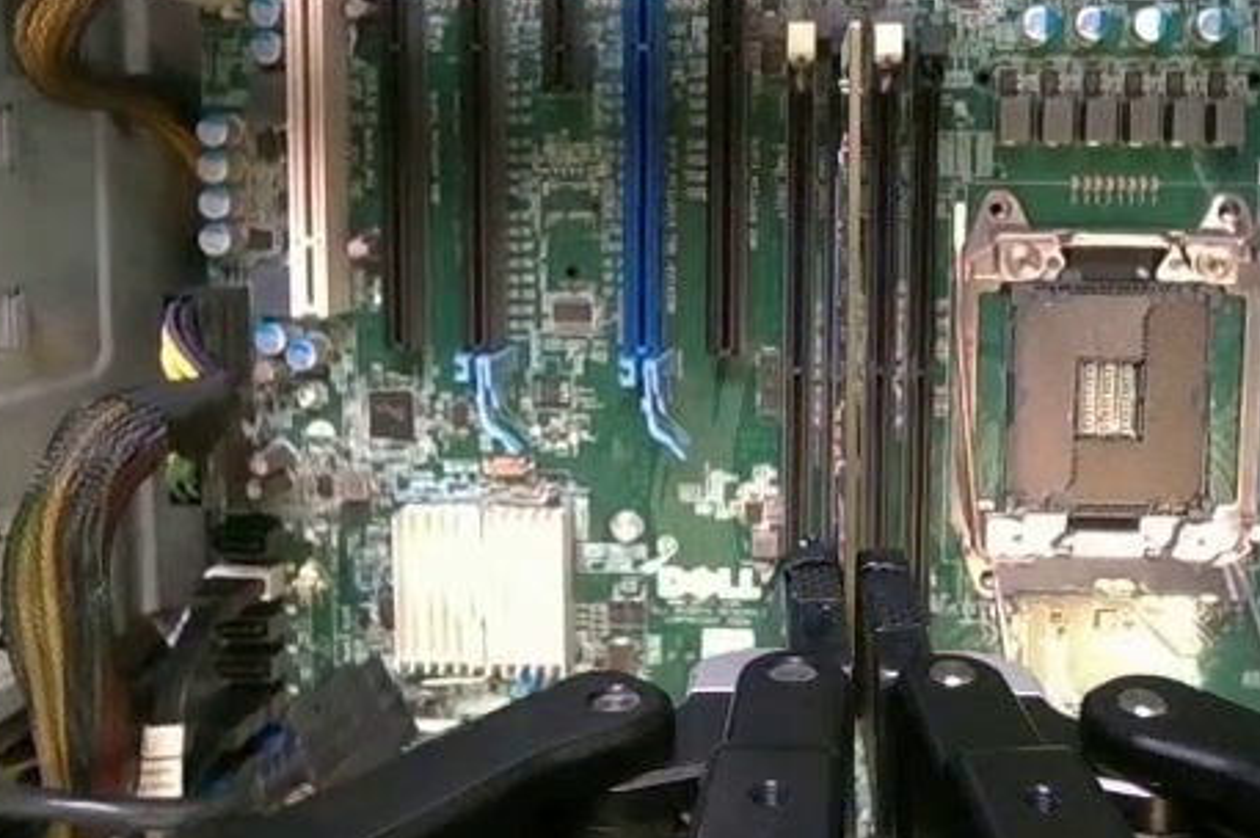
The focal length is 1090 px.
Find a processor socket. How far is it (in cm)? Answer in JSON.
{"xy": [1104, 392], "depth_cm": 27.0}
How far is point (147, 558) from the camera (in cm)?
27.3
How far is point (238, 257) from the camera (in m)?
0.278
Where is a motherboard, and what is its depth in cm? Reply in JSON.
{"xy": [533, 254], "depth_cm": 27.6}
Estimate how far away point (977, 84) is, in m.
0.267
